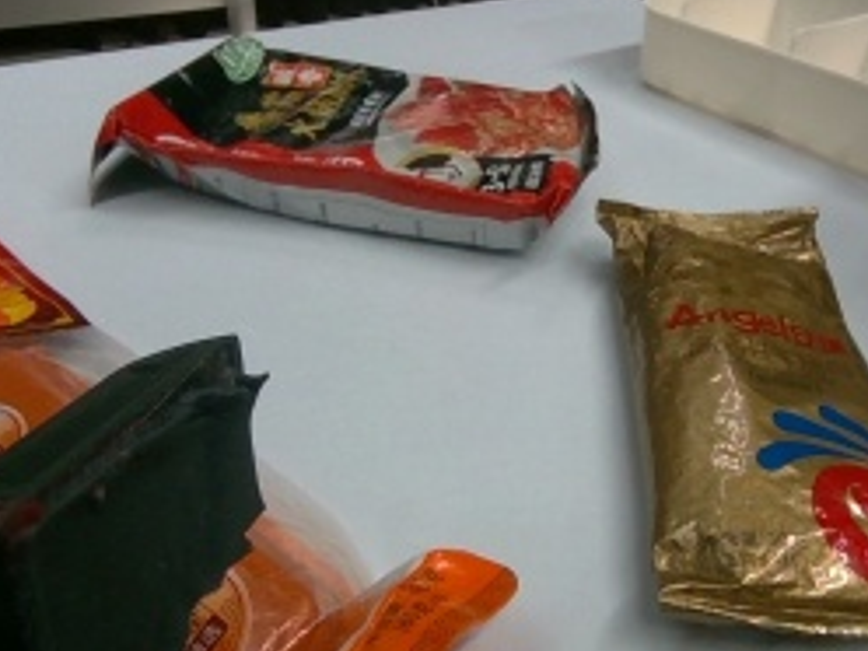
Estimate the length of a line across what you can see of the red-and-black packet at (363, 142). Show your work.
Real span ≈ 19.1 cm
Edge pixels: (121, 105), (585, 176)
Span in the image = √((585 − 121)² + (176 − 105)²) = 469 px
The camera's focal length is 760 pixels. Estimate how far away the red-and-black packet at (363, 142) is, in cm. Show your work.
Distance from the camera = focal length × real span ÷ span in the image = 760 × 19.1 ÷ 469 = 31.0 cm
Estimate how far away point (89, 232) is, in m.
0.290
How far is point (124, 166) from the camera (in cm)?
33.4
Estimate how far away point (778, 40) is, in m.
0.545
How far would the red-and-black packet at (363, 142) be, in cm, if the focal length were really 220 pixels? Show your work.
Distance from the camera = focal length × real span ÷ span in the image = 220 × 19.1 ÷ 469 = 9.0 cm
